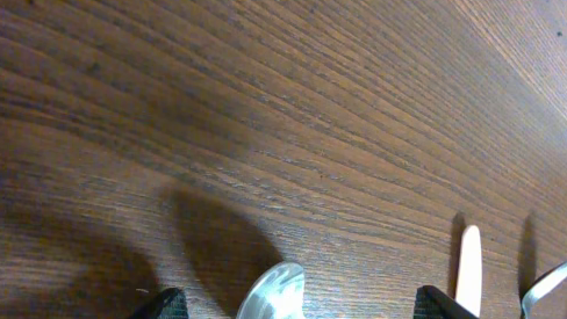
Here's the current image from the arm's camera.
Seen from the camera, the white knife seen at [468, 268] lies at a depth of 17.7 cm.
From the lens, the spot at [271, 87] is about 11.3 cm away.
The estimated depth of the spot at [555, 98] from the camera is 22.5 cm.
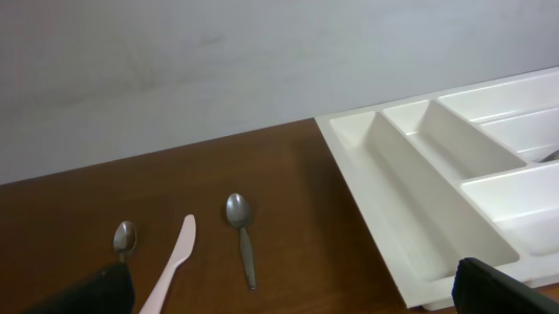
Seen from the camera, the container seen at [410, 195] lies at a depth of 38.7 cm.
From the lens, the spot at [415, 38] is about 59.1 cm away.
The estimated depth of the spot at [476, 14] from the camera is 58.4 cm.
